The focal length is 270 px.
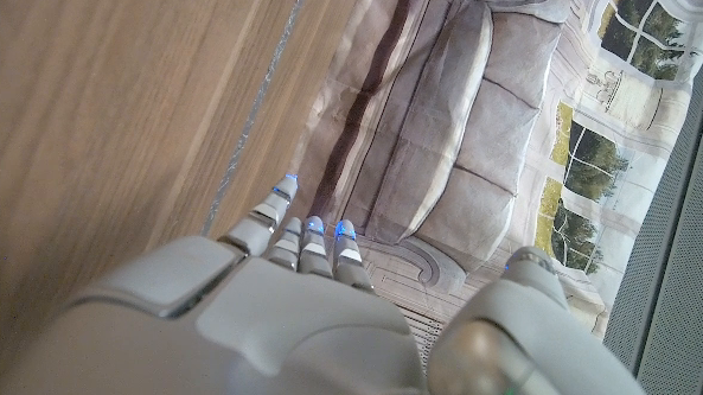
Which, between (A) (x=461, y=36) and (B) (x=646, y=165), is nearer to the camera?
(A) (x=461, y=36)

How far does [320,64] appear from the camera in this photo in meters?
0.51

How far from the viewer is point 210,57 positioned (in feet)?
0.66

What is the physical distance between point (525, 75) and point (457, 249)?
0.37m

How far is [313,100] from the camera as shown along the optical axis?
0.56 m

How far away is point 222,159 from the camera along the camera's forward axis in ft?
0.89

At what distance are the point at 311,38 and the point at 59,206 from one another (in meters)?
0.36

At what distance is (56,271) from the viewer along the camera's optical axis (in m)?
0.14

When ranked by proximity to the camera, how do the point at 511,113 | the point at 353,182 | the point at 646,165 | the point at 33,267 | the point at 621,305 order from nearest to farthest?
the point at 33,267, the point at 353,182, the point at 511,113, the point at 646,165, the point at 621,305

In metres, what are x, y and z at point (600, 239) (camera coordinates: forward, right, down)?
(0.645, 0.597, 0.094)

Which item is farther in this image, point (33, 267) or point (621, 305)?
point (621, 305)

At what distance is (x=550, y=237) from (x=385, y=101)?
1.421ft

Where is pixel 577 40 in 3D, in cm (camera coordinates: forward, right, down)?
(64.4, 52.3, -33.3)

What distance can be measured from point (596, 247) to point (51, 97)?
2.969 feet

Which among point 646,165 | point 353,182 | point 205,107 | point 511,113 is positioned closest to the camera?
point 205,107

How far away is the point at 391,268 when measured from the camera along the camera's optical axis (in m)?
0.58

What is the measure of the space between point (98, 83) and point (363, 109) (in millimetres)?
482

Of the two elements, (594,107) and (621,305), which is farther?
(621,305)

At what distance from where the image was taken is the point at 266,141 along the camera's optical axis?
37.7 centimetres

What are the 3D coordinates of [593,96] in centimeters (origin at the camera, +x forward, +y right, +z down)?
(68.3, 59.9, -22.9)

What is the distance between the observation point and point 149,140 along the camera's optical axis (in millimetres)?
171

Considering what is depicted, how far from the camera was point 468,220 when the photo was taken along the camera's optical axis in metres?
0.53

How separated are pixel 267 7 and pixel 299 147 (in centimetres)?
31.0
